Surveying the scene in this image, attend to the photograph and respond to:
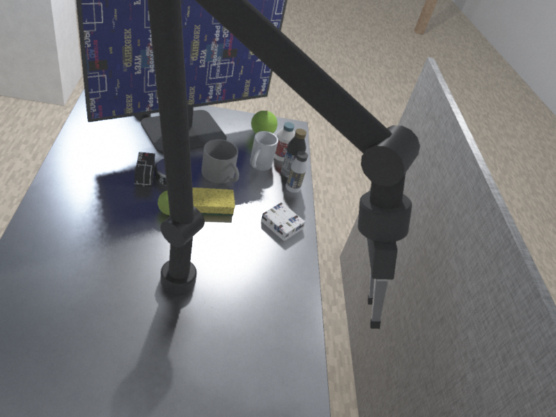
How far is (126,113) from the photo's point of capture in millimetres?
1291

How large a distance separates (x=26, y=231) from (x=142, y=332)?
37.2 centimetres

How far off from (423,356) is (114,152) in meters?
0.978

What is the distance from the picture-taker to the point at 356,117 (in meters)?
0.614

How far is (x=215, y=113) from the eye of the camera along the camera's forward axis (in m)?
1.543

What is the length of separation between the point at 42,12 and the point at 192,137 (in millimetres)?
1283

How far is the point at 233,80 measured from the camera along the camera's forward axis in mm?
1399

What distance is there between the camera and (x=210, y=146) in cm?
131.8

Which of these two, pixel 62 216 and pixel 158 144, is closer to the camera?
pixel 62 216

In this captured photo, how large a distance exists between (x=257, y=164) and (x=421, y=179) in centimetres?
47.3

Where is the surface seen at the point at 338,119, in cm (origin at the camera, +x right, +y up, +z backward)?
(7.8, 11.4, -61.9)

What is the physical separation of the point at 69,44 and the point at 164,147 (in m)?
1.983

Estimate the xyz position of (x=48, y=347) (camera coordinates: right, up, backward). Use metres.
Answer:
(-0.427, -0.259, -0.898)

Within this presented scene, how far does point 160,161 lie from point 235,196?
218 millimetres

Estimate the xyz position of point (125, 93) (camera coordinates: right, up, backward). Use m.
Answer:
(-0.396, 0.298, -1.248)

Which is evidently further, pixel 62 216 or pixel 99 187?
pixel 99 187

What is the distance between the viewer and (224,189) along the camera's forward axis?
1.254m

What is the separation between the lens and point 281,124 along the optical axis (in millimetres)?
1574

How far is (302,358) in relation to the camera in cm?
98.4

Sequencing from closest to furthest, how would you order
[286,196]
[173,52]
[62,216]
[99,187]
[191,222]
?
[173,52], [191,222], [62,216], [99,187], [286,196]

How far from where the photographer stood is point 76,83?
263.2cm

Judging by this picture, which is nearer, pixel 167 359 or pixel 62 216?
pixel 167 359

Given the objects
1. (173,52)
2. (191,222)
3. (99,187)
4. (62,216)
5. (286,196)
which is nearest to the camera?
(173,52)
